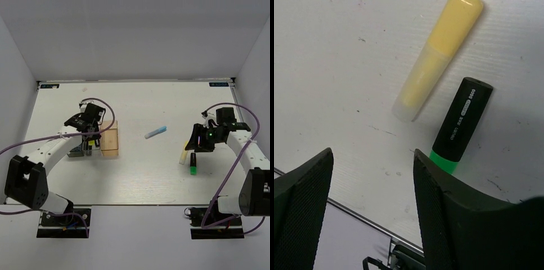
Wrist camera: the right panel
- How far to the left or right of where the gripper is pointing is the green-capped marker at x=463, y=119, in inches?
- From here, 2.8 in right.
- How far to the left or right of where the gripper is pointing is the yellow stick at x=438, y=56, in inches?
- From here, 1.9 in right.
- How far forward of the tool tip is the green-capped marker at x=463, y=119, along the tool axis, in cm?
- 4.6 cm from the fingertips.
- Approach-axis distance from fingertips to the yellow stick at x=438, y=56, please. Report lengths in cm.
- Looks like 7.4 cm.
